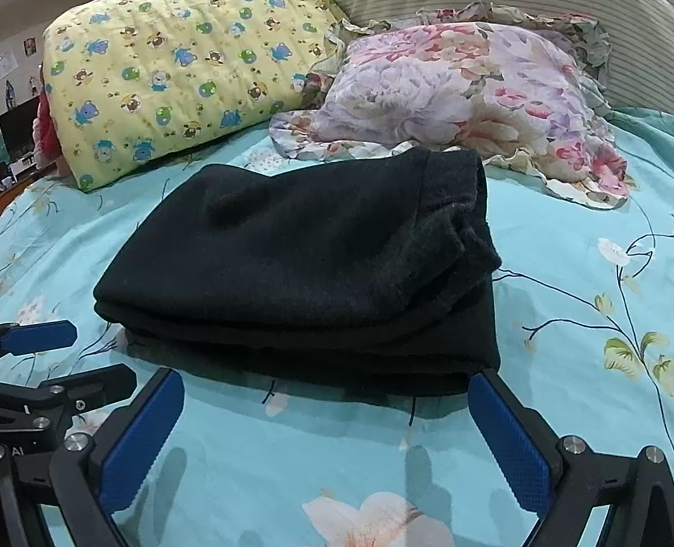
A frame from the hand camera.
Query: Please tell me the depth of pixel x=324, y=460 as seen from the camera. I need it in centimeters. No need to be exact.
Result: 14 centimeters
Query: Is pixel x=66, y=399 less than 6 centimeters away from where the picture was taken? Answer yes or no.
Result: no
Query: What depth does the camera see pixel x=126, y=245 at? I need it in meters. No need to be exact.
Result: 0.21 meters
